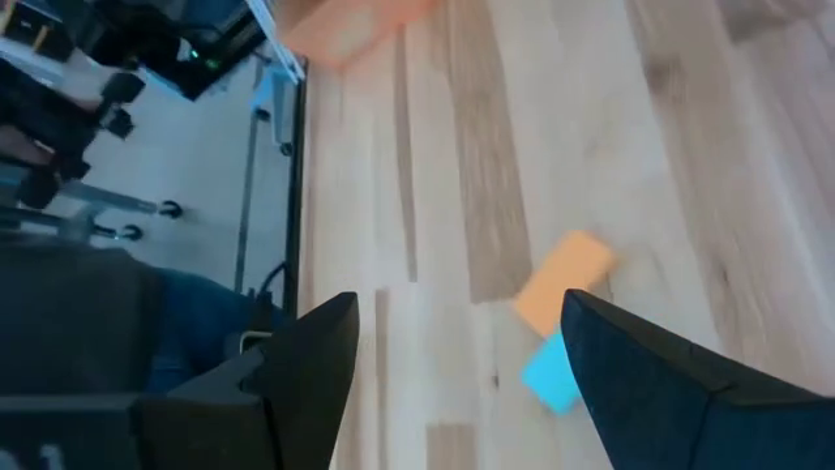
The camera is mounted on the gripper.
If the image is covered over from the bottom upward, is the teal block at (553, 372) hidden before the orange block at (564, 280)?
Answer:
Yes.
Suppose the picture is shown in a mirror. Does the teal block at (553, 372) then appear on the right?
Answer:
No.
Which way should the gripper drift, right or left, to bump into the teal block at (553, 372)?
Answer:
Right.
